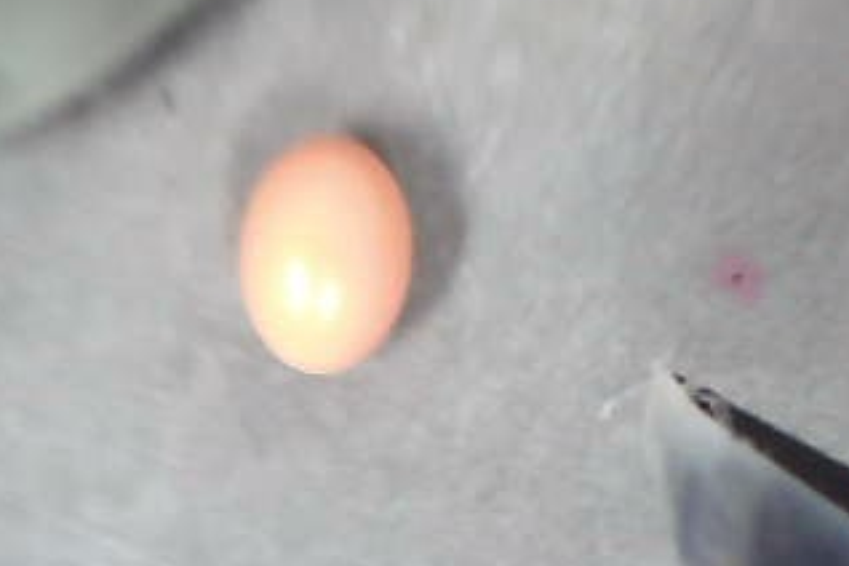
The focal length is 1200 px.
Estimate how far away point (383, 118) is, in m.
0.330
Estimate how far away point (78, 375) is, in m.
0.338
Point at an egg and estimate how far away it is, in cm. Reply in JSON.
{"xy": [327, 230], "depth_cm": 28.8}
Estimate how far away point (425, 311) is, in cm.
31.5
